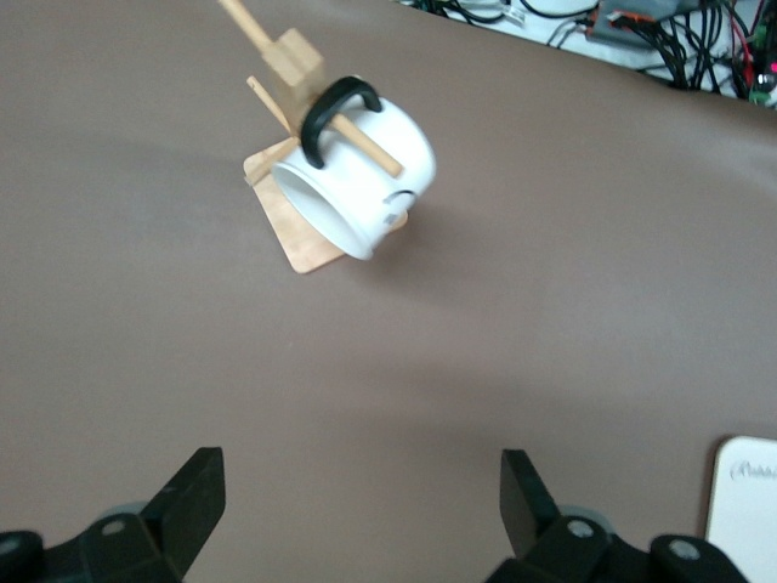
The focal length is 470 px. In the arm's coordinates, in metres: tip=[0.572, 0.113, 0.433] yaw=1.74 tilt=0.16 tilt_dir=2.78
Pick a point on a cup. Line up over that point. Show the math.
Cup: pixel (352, 201)
Spot straight below the gripper: (358, 362)
Error right in the picture ≈ -0.002 m
Error up in the picture ≈ 0.130 m
Picture right, in the arm's axes = (cos(yaw), sin(yaw)) = (cos(1.74), sin(1.74)) = (-0.168, 0.986)
Picture up, in the arm's axes = (-sin(yaw), cos(yaw)) = (-0.986, -0.168)
Move = error right × picture right + error up × picture up = -0.002 × (-0.168, 0.986) + 0.130 × (-0.986, -0.168) = (-0.128, -0.024) m
Goal = tip + move = (0.572, 0.113) + (-0.128, -0.024) = (0.444, 0.089) m
Distance to move = √((-0.128)² + (-0.024)²) = 0.130 m
Lined up already (within 0.02 m)? 0.130 ≥ 0.02, so no
